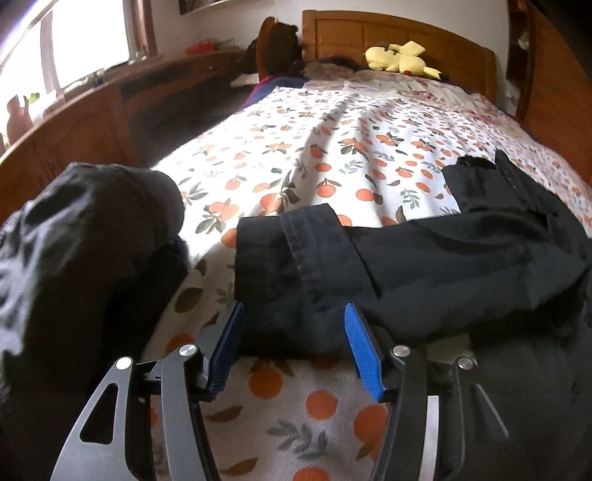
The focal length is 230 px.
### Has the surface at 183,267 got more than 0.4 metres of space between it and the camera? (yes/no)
No

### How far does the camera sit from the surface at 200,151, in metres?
Approximately 0.371 metres.

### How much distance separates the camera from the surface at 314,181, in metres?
The surface at 314,181 sits about 0.254 metres away.

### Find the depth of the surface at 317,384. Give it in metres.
I'd estimate 0.125 metres.

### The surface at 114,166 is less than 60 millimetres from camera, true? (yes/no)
No

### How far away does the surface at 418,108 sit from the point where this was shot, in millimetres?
The depth is 571 millimetres.

